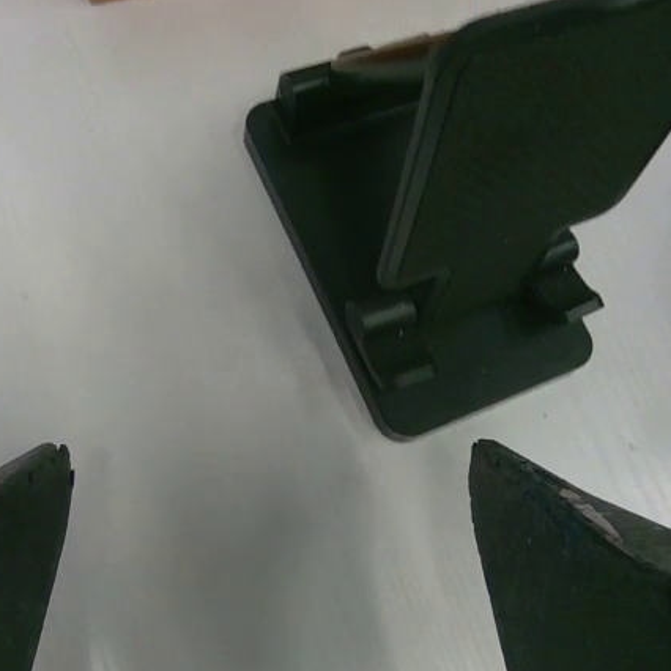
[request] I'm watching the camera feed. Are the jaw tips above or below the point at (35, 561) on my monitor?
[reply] above
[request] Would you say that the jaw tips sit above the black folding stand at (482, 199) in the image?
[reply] no
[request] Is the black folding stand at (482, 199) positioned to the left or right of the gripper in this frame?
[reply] right
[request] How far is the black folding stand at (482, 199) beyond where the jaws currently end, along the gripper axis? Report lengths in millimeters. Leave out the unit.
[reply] 35
